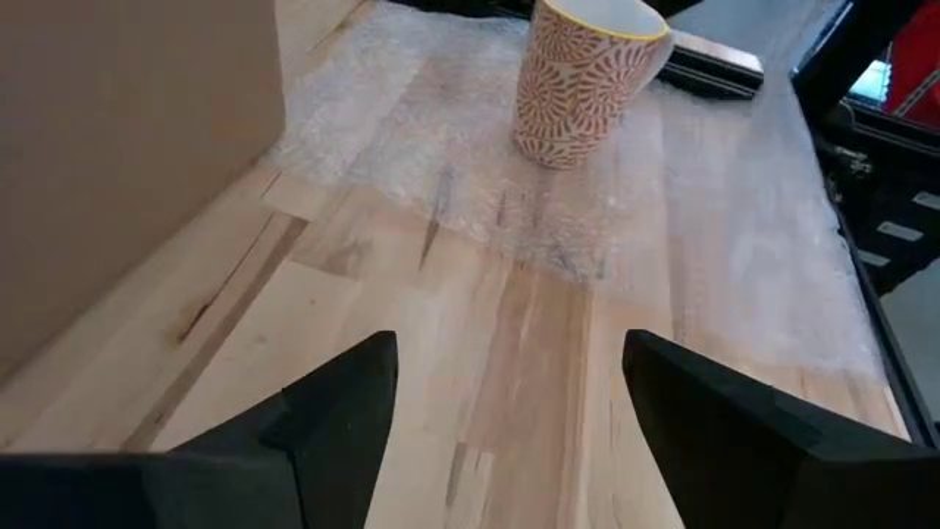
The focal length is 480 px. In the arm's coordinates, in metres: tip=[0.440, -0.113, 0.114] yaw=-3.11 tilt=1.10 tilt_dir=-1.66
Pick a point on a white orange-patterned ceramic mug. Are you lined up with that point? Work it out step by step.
White orange-patterned ceramic mug: at (598, 50)
Spot straight below the gripper: (433, 505)
Error right in the picture: about 0.075 m
Error up in the picture: about 0.244 m
Picture right, in the arm's axes = (cos(yaw), sin(yaw)) = (cos(-3.11), sin(-3.11)) = (-1.000, -0.032)
Picture up, in the arm's axes = (-sin(yaw), cos(yaw)) = (0.032, -1.000)
Move = error right * picture right + error up * picture up = 0.075 * (-1.000, -0.032) + 0.244 * (0.032, -1.000) = (-0.067, -0.246) m
Goal = tip + move = (0.440, -0.113) + (-0.067, -0.246) = (0.373, -0.359) m
Length of the move = sqrt((-0.067)^2 + (-0.246)^2) = 0.255 m
Lined up (within 0.02 m)? 0.255 >= 0.02, so no
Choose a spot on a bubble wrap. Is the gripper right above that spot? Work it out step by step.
Bubble wrap: at (686, 222)
Spot straight below the gripper: (433, 505)
Error right in the picture: about 0.178 m
Error up in the picture: about 0.204 m
Picture right, in the arm's axes = (cos(yaw), sin(yaw)) = (cos(-3.11), sin(-3.11)) = (-1.000, -0.032)
Picture up, in the arm's axes = (-sin(yaw), cos(yaw)) = (0.032, -1.000)
Move = error right * picture right + error up * picture up = 0.178 * (-1.000, -0.032) + 0.204 * (0.032, -1.000) = (-0.171, -0.210) m
Goal = tip + move = (0.440, -0.113) + (-0.171, -0.210) = (0.269, -0.323) m
Length of the move = sqrt((-0.171)^2 + (-0.210)^2) = 0.271 m
Lined up (within 0.02 m)? 0.271 >= 0.02, so no
